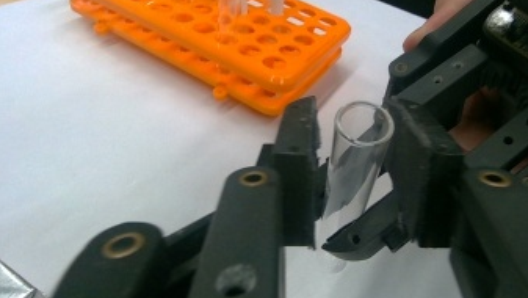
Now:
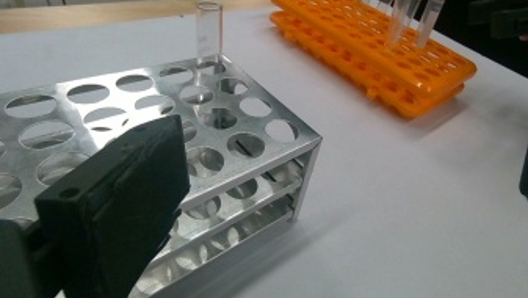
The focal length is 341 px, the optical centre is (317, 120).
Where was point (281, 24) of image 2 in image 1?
[86, 13]
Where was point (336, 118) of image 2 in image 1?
[174, 143]
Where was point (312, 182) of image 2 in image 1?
hidden
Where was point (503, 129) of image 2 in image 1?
hidden
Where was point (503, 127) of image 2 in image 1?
hidden
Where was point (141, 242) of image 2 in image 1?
on the gripper
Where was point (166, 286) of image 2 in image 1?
out of view
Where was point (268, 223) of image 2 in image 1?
out of view
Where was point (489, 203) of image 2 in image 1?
hidden
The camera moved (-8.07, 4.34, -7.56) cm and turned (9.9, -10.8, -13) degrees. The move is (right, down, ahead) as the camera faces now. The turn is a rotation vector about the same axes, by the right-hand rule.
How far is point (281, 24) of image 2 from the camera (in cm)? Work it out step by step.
In image 1: (86, 13)
Lens distortion: small
Without the rotation = (86, 13) rotated by (-9.9, 10.8, 13) degrees = (196, 46)
Shift in x = 196 − 281 = -85 px
Pixels from centre = 196 − 317 = -121 px
Depth = (focal length × move right − pixels from centre × move ahead) / shift = (341 × (-8.07) − (-121) × (-7.56)) / (-85) = (-2751.87 − 914.76) / (-85) = -3666.63 / (-85) = 43.1 cm
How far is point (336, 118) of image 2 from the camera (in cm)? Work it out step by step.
In image 1: (174, 143)
Lens distortion: small
Without the rotation = (174, 143) rotated by (-9.9, 10.8, 13) degrees = (235, 175)
Shift in x = 235 − 336 = -101 px
Pixels from centre = 235 − 317 = -82 px
Depth = (focal length × move right − pixels from centre × move ahead) / shift = (341 × (-8.07) − (-82) × (-7.56)) / (-101) = (-2751.87 − 619.92) / (-101) = -3371.79 / (-101) = 33.4 cm
